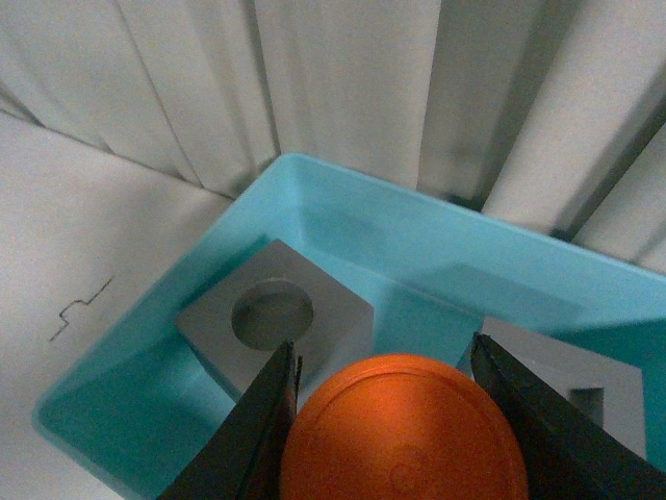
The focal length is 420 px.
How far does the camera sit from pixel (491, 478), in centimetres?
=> approx. 7.4 cm
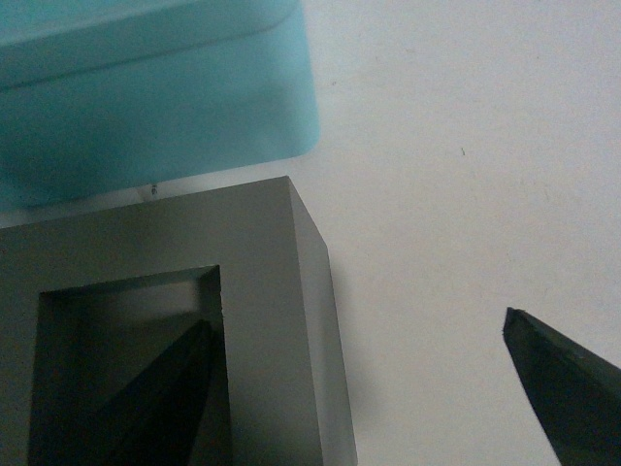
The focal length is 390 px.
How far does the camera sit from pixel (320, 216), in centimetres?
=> approx. 18.8 cm
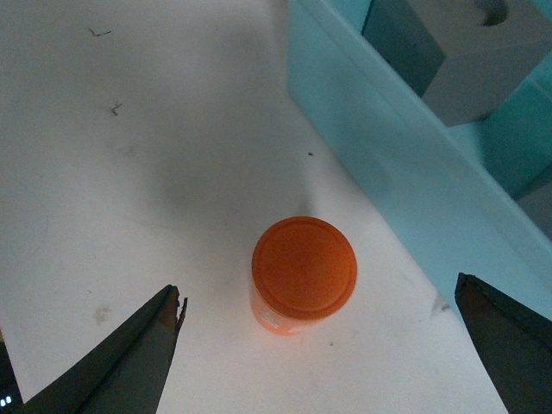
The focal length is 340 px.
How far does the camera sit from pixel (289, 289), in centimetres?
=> approx. 14.2 cm
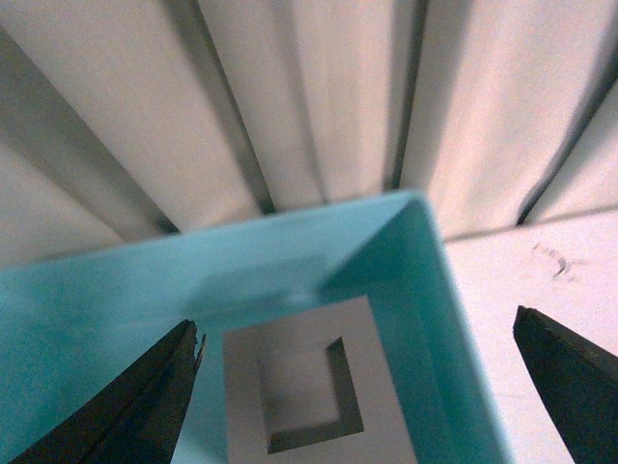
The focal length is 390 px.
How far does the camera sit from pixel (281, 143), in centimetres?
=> approx. 20.4 cm
